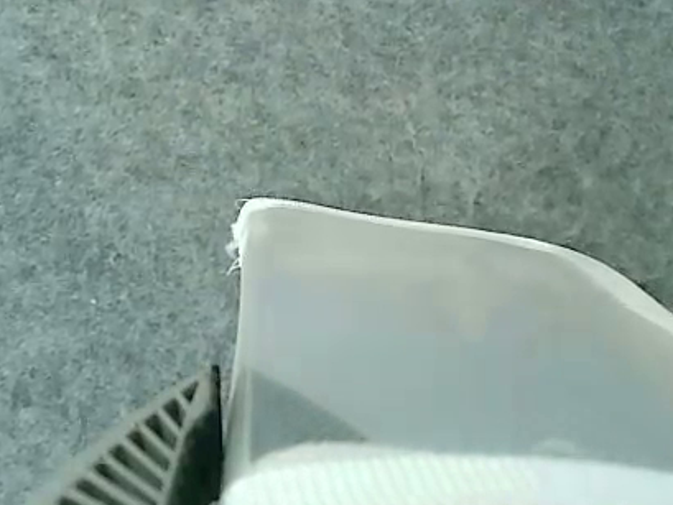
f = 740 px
<question>depth of the spot at pixel <37, 99>
(Unit: inches) Tell me briefly.</question>
<answer>About 10.7 inches from the camera.</answer>
<question>Under 18 inches from the camera, the spot at pixel <356, 393>?</question>
<answer>yes</answer>
<question>What's the distance from my viewpoint to the spot at pixel <418, 359>, in inches? Tell me briefly.</question>
<answer>Looks like 10.1 inches.</answer>
<question>The spot at pixel <203, 102> is how far from the camera, in inches? Tell me briefly.</question>
<answer>Somewhere near 10.9 inches.</answer>
<question>The spot at pixel <492, 305> and the spot at pixel <418, 359>: distance, in inches? Tell me briefly.</question>
<answer>roughly 1.3 inches</answer>
<question>How distant is the spot at pixel <203, 102> from the spot at pixel <550, 160>, in inches? Tell me briefly.</question>
<answer>Best guess: 5.1 inches.</answer>
<question>Give me the depth of the spot at pixel <550, 160>. (Unit: inches) Tell me briefly.</question>
<answer>11.0 inches.</answer>
